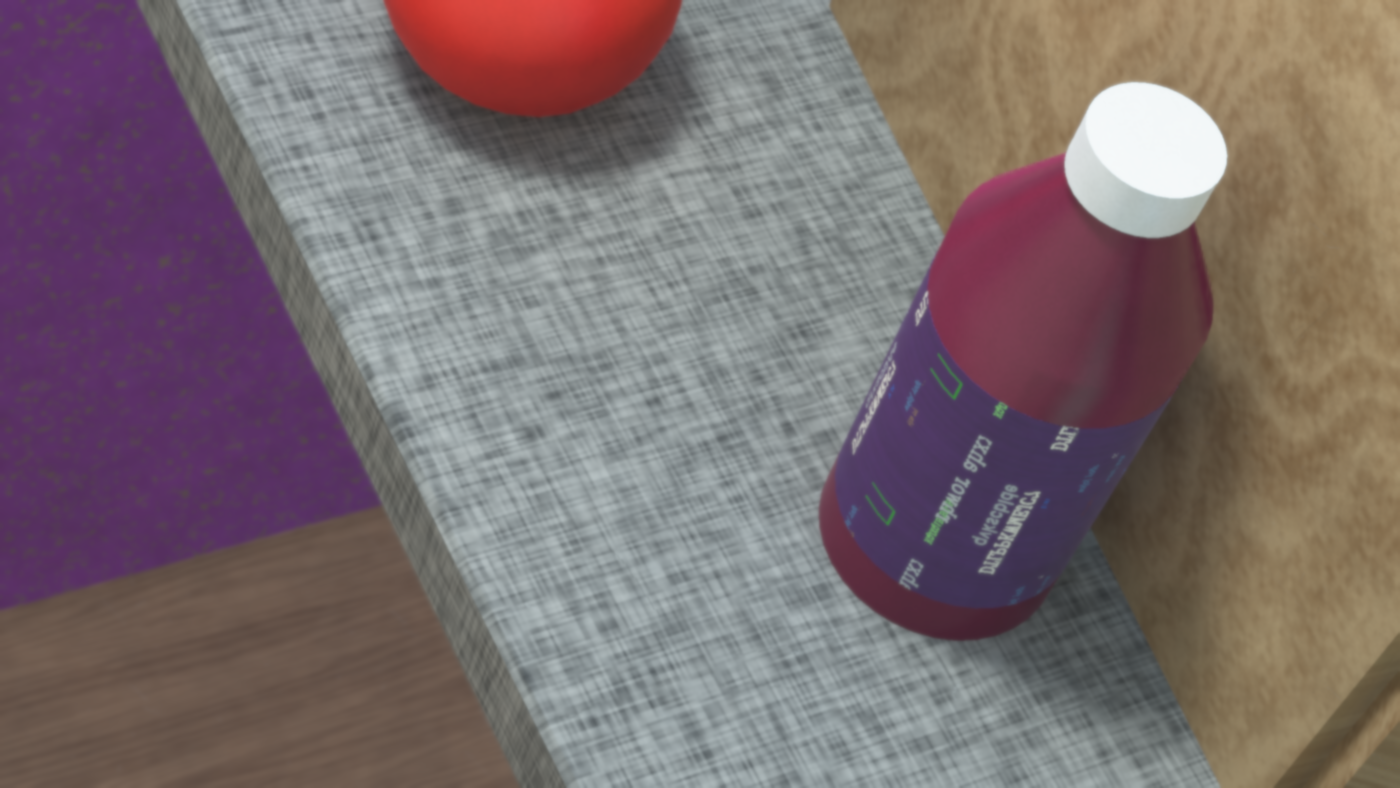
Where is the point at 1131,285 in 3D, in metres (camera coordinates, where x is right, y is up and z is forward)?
(0.089, 0.022, 0.629)

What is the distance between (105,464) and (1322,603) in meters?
1.081

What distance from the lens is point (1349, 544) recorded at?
2.132 ft

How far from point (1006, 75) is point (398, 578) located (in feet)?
3.582

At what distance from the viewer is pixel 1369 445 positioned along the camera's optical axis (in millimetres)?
637

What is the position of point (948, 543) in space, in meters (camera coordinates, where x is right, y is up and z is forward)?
(0.056, -0.034, 0.689)

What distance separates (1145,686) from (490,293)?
18.4 centimetres

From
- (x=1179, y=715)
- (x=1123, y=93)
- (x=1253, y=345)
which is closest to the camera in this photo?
(x=1123, y=93)

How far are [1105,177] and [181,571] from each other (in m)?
1.219

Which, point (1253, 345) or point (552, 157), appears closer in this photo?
point (1253, 345)

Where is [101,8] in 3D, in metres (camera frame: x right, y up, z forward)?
(-0.261, 0.168, 1.335)

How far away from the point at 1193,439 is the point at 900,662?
0.085m

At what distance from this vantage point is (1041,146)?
2.427ft

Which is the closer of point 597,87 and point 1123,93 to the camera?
point 1123,93

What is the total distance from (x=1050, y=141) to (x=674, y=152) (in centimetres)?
10.4

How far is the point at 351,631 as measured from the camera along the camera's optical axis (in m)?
1.767

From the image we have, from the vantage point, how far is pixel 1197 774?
2.341 feet

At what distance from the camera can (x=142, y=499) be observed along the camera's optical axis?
169.1 cm

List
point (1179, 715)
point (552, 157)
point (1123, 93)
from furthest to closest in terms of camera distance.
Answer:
point (552, 157)
point (1179, 715)
point (1123, 93)

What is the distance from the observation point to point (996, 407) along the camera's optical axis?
650 mm

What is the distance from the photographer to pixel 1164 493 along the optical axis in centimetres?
71.4

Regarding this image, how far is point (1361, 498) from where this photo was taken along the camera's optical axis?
64.3 cm
